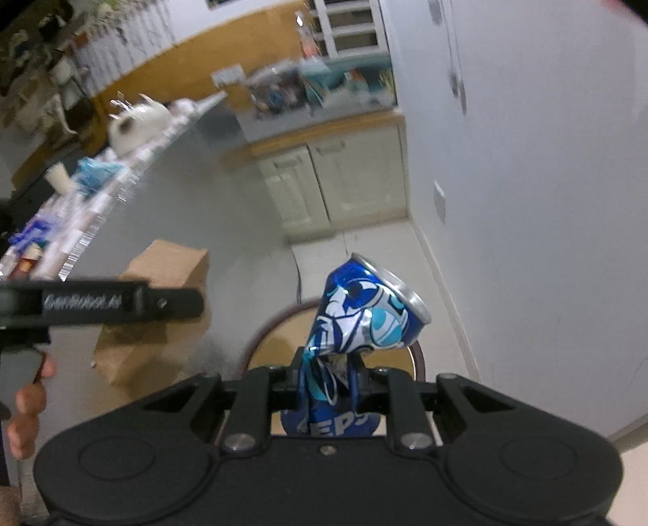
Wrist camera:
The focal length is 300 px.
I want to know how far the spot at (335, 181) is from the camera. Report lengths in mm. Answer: 1164 millimetres
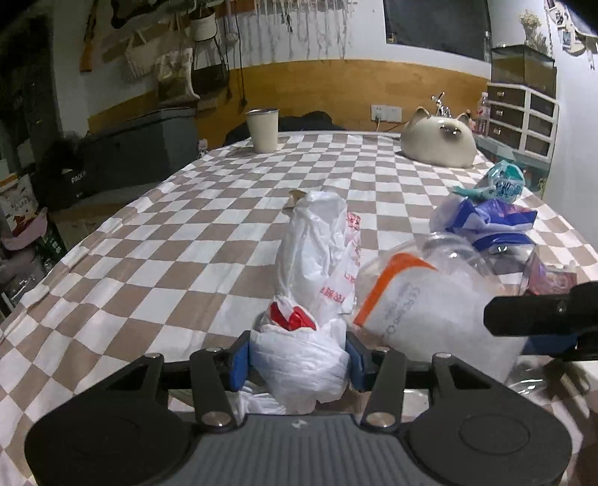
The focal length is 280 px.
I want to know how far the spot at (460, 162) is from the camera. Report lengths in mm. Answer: 485 millimetres
